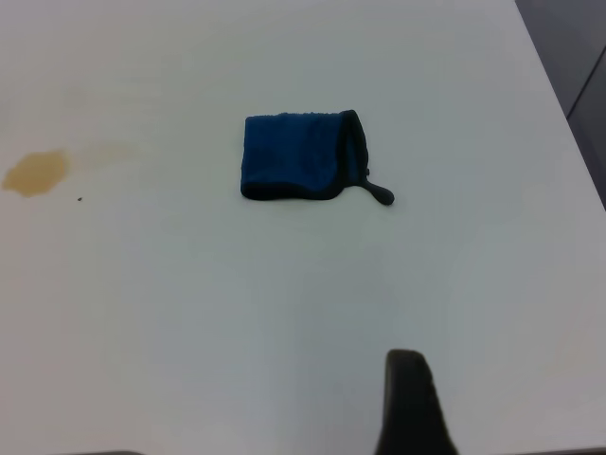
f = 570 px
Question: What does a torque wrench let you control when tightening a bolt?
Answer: The tightening torque applied

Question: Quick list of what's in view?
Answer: Dark blue cloth, brownish stain, white tabletop, black gripper parts

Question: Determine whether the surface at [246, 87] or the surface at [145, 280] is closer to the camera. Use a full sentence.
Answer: Comparing how far the surface at [246, 87] and the surface at [145, 280] are from the camera, the nearer is the surface at [145, 280].

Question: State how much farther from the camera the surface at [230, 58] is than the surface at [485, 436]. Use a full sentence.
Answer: Along the optical axis, the surface at [230, 58] is offset behind the surface at [485, 436] by 24.1 cm.

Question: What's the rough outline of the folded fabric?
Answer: Roughly rectangular, with a small tail

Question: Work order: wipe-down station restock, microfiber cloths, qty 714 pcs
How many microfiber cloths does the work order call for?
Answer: It calls for 714 pieces.

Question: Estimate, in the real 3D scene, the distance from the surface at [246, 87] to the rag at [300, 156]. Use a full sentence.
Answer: The Euclidean distance from the surface at [246, 87] to the rag at [300, 156] measures 13.3 cm.

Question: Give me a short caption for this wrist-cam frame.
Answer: Folded cloth on a stained white table

